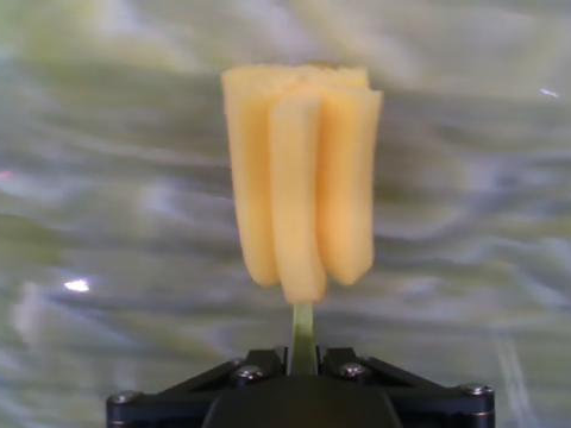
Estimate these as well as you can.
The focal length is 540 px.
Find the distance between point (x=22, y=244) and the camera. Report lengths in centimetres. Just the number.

24.7

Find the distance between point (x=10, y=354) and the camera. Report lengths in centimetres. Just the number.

30.3

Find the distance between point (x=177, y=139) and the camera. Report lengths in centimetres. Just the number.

20.4

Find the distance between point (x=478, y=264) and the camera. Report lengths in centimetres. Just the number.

23.2

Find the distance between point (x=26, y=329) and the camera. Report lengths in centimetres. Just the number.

28.7

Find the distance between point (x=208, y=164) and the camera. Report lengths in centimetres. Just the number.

21.0

